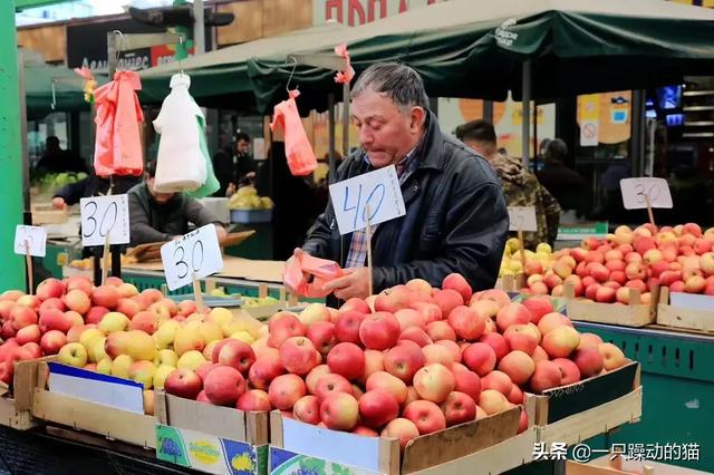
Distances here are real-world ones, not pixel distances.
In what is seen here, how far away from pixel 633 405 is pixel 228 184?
36.0ft

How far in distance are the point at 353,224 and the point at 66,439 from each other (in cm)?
116

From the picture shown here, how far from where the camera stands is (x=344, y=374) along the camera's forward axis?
84.1 inches

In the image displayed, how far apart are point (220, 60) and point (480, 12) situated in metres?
2.69

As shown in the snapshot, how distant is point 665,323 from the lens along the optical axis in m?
4.28

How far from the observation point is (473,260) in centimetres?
325

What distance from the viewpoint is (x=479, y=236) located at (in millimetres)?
3271

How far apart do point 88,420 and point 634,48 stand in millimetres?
4027

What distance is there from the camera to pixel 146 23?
27.0 ft

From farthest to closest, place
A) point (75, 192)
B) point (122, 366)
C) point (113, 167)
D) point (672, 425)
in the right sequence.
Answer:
1. point (75, 192)
2. point (113, 167)
3. point (672, 425)
4. point (122, 366)

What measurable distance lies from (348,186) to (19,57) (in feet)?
10.0

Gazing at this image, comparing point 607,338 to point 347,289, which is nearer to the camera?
point 347,289

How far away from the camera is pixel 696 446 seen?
4059 millimetres

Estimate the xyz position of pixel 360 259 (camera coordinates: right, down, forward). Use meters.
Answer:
(0.02, 0.09, 3.50)

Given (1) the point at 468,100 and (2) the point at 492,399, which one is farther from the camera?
(1) the point at 468,100

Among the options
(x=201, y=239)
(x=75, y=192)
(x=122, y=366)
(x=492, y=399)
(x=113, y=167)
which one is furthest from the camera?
(x=75, y=192)

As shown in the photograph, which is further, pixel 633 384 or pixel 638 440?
pixel 638 440

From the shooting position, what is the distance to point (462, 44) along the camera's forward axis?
581cm

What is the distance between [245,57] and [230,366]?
592cm

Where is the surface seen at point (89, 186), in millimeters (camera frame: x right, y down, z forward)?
(-3381, -642, 11023)

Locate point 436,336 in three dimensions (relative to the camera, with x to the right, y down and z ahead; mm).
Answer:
(217, 269, 2373)

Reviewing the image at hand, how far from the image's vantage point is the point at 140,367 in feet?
8.32

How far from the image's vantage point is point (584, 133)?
10469 mm
